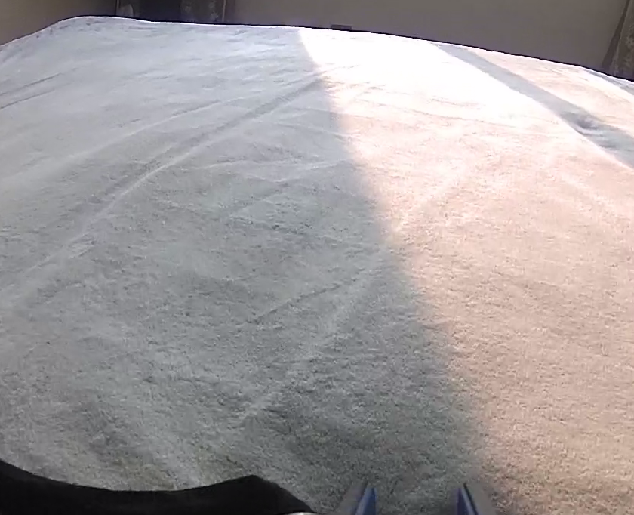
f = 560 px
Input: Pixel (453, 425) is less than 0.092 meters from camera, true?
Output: No
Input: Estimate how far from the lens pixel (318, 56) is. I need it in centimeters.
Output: 79.8
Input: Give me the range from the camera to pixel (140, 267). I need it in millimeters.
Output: 265
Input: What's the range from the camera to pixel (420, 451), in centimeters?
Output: 16.6
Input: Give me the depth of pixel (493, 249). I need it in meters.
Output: 0.283
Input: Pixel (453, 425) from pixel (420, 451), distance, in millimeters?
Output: 16
